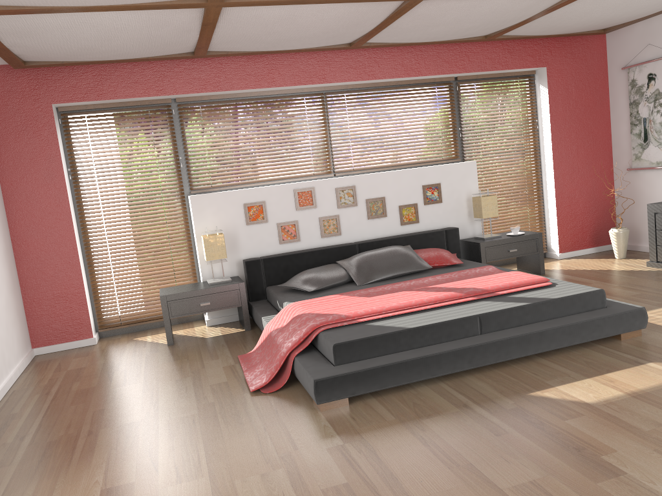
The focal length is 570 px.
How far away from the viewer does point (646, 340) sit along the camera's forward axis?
3537mm

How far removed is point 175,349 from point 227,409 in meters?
1.51

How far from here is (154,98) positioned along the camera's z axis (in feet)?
16.9

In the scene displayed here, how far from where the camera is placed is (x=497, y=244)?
555cm

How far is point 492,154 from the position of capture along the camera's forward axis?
20.5 ft

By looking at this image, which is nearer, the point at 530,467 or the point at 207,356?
the point at 530,467

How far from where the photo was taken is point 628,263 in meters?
5.76

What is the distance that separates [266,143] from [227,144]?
36cm

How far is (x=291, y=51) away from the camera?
5.10 meters

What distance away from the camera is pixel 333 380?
3.04 meters

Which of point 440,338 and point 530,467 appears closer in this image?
point 530,467

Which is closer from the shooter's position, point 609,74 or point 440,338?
point 440,338

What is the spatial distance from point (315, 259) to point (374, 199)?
87 centimetres

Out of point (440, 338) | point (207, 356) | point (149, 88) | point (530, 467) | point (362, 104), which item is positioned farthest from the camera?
point (362, 104)

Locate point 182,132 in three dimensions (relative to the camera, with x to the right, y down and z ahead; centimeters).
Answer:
(-138, -108, 532)

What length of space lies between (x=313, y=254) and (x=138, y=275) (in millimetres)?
1638

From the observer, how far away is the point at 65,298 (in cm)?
499

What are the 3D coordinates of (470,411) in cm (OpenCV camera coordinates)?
(70, 81, 285)

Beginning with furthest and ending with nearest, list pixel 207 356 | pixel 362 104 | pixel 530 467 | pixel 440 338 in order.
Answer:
1. pixel 362 104
2. pixel 207 356
3. pixel 440 338
4. pixel 530 467

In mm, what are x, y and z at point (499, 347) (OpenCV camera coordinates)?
(972, 577, 3310)

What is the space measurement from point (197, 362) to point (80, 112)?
2.54 m

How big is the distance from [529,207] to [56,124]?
488 centimetres

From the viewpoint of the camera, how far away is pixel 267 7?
12.3ft
